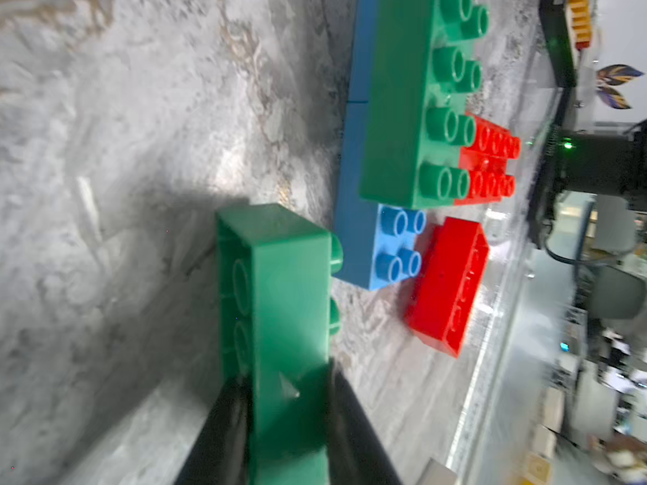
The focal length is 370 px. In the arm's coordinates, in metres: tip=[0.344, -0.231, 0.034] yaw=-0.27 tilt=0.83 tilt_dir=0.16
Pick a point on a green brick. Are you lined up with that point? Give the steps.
Green brick: pixel (283, 290)
Going straight down, the gripper lands at: (289, 399)
Gap right in the picture: about -0.006 m
Gap up in the picture: about 0.030 m
Picture right, in the arm's axes = (cos(yaw), sin(yaw)) = (cos(-0.27), sin(-0.27)) = (0.964, -0.267)
Picture up, in the arm's axes = (-sin(yaw), cos(yaw)) = (0.267, 0.964)
Move = gap right * picture right + gap up * picture up = -0.006 * (0.964, -0.267) + 0.030 * (0.267, 0.964) = (0.002, 0.031) m
Target = tip + move = (0.344, -0.231) + (0.002, 0.031) = (0.346, -0.200) m
Length of the move = sqrt(0.002^2 + 0.031^2) = 0.031 m
Lined up (within 0.02 m)? 0.031 >= 0.02, so no
